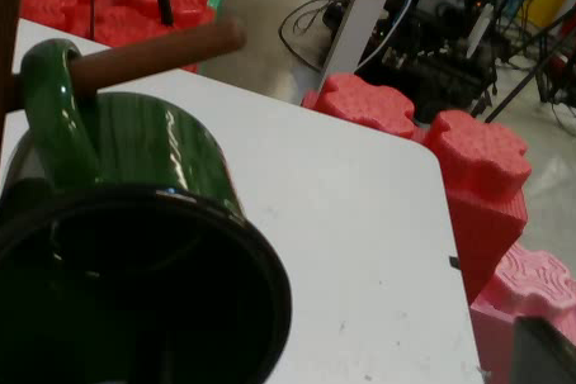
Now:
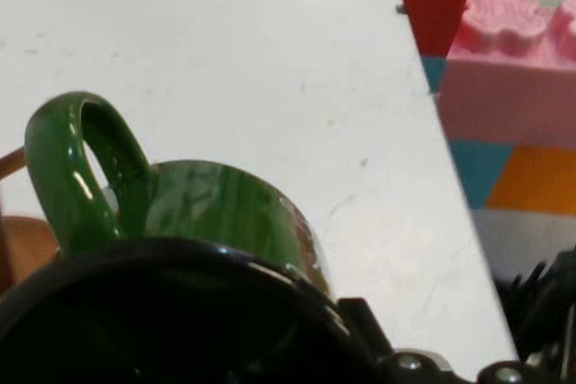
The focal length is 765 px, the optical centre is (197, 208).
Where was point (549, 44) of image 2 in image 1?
[575, 320]
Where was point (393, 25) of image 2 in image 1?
[446, 279]
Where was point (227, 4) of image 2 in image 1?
[271, 209]
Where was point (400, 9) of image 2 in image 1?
[454, 262]
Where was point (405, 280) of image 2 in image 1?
out of view
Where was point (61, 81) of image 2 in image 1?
hidden
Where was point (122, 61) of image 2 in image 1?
hidden
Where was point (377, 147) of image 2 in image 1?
out of view
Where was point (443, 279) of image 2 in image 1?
out of view
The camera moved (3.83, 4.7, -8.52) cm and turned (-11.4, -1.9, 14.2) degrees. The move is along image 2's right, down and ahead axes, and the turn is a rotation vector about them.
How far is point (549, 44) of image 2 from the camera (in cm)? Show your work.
Match in image 1: (575, 320)
Lens distortion: small
With the camera's turn undone = (575, 320) rotated by (11.4, 1.9, -14.2) degrees = (605, 68)
Disparity in x = 605 - 549 = 56 px
Pixels from centre = 605 - 197 = 408 px
Depth = (focal length × move right - pixels from centre × move ahead) / disparity = (765 × 3.83 - 408 × (-8.52)) / 56 = (2929.95 - (-3476.16)) / 56 = 6406.11 / 56 = 114.4 cm
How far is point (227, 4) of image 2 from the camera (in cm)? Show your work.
Match in image 1: (271, 209)
Lens distortion: small
With the camera's turn undone = (271, 209) rotated by (11.4, 1.9, -14.2) degrees = (277, 34)
Disparity in x = 277 - 227 = 50 px
Pixels from centre = 277 - 197 = 80 px
Depth = (focal length × move right - pixels from centre × move ahead) / disparity = (765 × 3.83 - 80 × (-8.52)) / 50 = (2929.95 - (-681.6)) / 50 = 3611.55 / 50 = 72.2 cm
